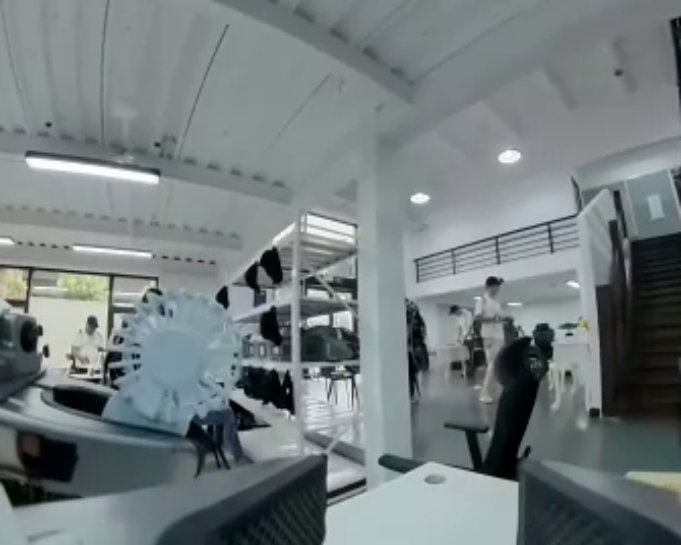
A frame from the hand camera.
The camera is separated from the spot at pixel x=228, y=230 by 4.8 m.
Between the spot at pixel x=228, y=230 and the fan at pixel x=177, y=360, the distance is 5.0 m.
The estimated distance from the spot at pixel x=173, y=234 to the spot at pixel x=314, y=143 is 2.9 m.
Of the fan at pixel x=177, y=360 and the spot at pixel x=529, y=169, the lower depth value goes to the fan at pixel x=177, y=360.
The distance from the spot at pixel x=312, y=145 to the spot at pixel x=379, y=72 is 1.1 m.
